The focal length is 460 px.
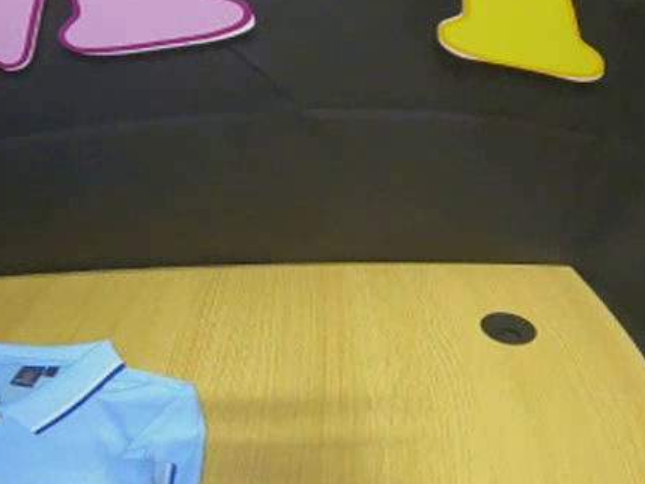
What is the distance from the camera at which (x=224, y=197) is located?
48.7cm

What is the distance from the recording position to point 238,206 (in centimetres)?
49.9

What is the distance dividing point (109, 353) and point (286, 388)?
0.554 feet

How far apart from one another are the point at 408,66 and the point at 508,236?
285mm

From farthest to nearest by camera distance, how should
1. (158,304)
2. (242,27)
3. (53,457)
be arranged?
1. (158,304)
2. (242,27)
3. (53,457)

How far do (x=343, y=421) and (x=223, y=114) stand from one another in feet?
1.068

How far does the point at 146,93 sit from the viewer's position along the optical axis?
388mm

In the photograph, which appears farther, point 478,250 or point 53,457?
point 478,250

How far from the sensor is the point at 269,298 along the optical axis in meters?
0.493

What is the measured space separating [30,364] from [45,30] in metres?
0.376

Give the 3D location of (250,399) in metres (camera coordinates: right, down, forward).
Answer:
(-0.056, 0.145, 0.349)

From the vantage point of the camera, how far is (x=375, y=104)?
423 mm

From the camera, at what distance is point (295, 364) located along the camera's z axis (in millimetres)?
393

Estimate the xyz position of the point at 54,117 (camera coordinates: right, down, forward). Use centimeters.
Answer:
(-24.4, -15.8, 38.3)

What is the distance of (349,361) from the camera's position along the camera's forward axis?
399mm

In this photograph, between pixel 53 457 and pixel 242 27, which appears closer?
pixel 53 457

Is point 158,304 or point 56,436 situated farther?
point 158,304

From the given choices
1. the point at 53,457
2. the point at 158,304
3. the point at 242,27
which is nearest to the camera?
the point at 53,457

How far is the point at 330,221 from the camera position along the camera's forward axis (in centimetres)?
52.6

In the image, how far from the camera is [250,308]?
472mm

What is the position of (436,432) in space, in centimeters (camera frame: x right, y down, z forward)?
(10.2, 15.7, 32.5)

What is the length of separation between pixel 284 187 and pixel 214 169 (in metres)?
0.077

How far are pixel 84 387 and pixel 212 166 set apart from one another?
27.8 cm
